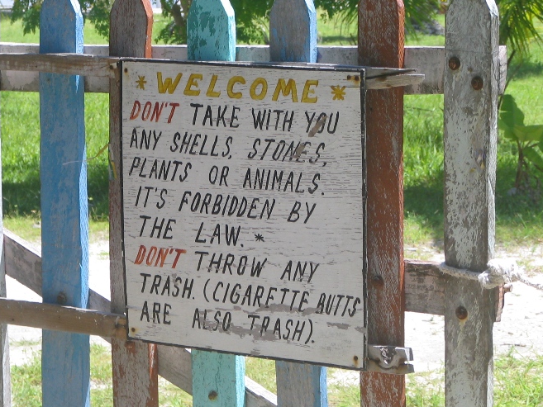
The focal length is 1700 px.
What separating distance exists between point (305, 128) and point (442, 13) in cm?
4525

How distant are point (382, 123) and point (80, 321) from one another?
128 cm

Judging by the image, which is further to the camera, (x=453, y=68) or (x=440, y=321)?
(x=440, y=321)

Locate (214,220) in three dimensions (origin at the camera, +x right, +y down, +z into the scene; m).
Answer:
(-0.15, 0.05, 4.52)

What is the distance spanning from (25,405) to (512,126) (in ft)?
26.1

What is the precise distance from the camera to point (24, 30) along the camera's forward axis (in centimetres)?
1804

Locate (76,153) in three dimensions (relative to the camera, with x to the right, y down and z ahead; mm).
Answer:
(-567, -144, 4951)

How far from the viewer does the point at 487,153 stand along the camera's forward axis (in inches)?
159

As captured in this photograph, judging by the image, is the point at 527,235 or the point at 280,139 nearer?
the point at 280,139

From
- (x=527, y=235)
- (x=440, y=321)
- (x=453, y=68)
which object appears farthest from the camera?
(x=527, y=235)

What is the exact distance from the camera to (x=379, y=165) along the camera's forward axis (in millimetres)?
4242

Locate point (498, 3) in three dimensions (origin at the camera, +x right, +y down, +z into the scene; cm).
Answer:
(220, -194, 1649)

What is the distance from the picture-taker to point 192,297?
4.64 metres

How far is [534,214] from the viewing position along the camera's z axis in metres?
14.1

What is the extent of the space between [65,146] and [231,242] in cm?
72

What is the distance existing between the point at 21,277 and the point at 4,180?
11.9 m

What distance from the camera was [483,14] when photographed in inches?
155

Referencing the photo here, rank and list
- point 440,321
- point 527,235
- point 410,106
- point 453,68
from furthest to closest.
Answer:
1. point 410,106
2. point 527,235
3. point 440,321
4. point 453,68

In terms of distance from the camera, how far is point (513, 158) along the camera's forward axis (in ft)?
60.4

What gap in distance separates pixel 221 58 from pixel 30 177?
13.1 m

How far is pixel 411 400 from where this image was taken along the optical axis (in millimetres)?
7699

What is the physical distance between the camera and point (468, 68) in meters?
4.01

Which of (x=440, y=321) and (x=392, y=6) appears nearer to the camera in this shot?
(x=392, y=6)
